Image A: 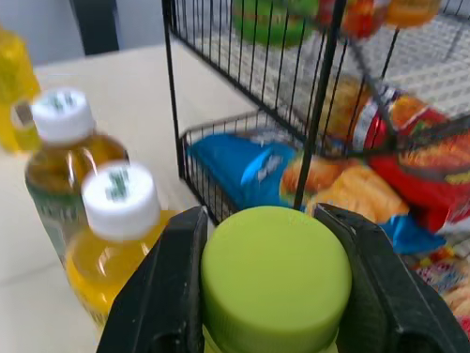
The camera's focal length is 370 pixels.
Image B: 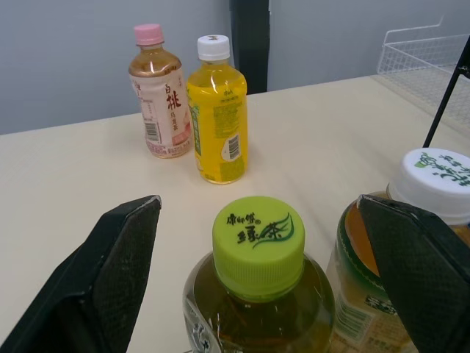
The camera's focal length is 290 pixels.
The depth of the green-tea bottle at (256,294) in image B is 8.6 centimeters.
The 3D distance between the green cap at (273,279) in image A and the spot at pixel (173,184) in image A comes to 31.4 centimeters.
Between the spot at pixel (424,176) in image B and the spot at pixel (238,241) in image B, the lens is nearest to the spot at pixel (238,241) in image B.
